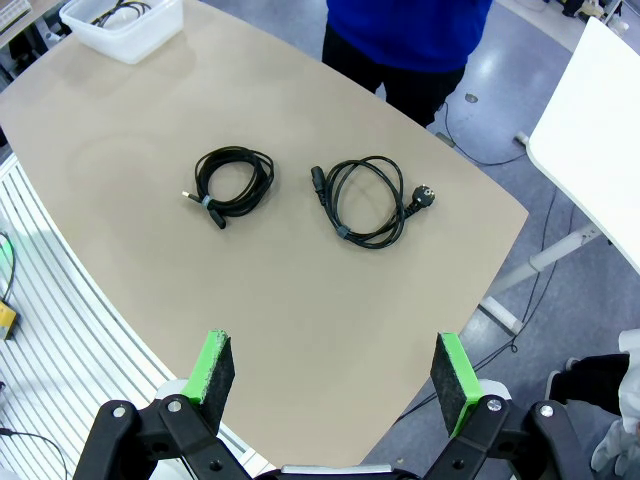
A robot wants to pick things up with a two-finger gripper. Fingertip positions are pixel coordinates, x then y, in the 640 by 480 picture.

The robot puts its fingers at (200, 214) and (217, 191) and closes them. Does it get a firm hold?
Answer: Yes

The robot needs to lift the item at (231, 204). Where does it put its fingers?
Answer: [[245, 174], [278, 164]]

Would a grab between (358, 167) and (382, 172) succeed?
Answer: No

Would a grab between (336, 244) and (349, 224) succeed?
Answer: Yes

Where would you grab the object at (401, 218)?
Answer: [[374, 221], [407, 241]]

